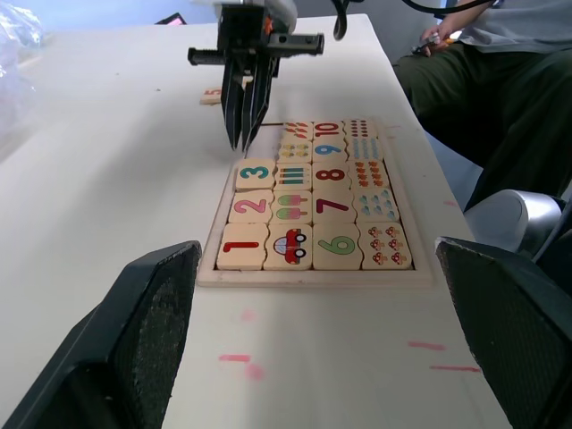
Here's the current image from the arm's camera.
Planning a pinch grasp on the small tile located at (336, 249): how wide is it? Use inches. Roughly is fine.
about 1 inch
